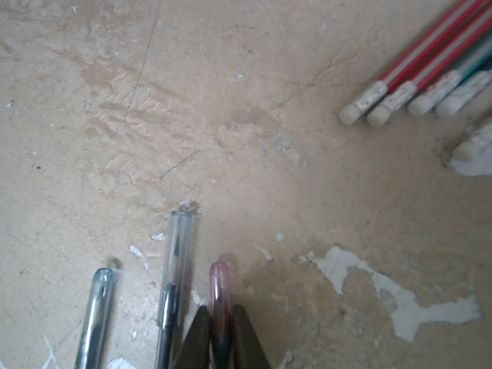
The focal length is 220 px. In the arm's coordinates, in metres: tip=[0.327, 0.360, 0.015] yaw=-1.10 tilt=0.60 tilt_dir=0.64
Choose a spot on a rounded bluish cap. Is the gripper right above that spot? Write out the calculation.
Rounded bluish cap: at (99, 297)
Where the gripper would land: (220, 319)
Error right in the image ≈ -0.056 m
Error up in the image ≈ 0.006 m
Image right, in the arm's axes = (cos(yaw), sin(yaw)) = (cos(-1.10), sin(-1.10)) = (0.454, -0.891)
Image up, in the arm's axes = (-sin(yaw), cos(yaw)) = (0.891, 0.454)
Move = error right × image right + error up × image up = -0.056 × (0.454, -0.891) + 0.006 × (0.891, 0.454) = (-0.020, 0.053) m
Target = tip + move = (0.327, 0.360) + (-0.020, 0.053) = (0.307, 0.413) m
Length of the move = √((-0.020)² + 0.053²) = 0.057 m
Lined up (within 0.02 m)? 0.057 ≥ 0.02, so no
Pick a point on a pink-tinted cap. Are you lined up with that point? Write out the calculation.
Pink-tinted cap: at (218, 280)
Where the gripper would land: (220, 319)
Error right in the image ≈ -0.001 m
Error up in the image ≈ 0.015 m
Image right, in the arm's axes = (cos(yaw), sin(yaw)) = (cos(-1.10), sin(-1.10)) = (0.454, -0.891)
Image up, in the arm's axes = (-sin(yaw), cos(yaw)) = (0.891, 0.454)
Move = error right × image right + error up × image up = -0.001 × (0.454, -0.891) + 0.015 × (0.891, 0.454) = (0.013, 0.008) m
Target = tip + move = (0.327, 0.360) + (0.013, 0.008) = (0.340, 0.368) m
Length of the move = √(0.013² + 0.008²) = 0.015 m
Lined up (within 0.02 m)? 0.015 < 0.02, so yes
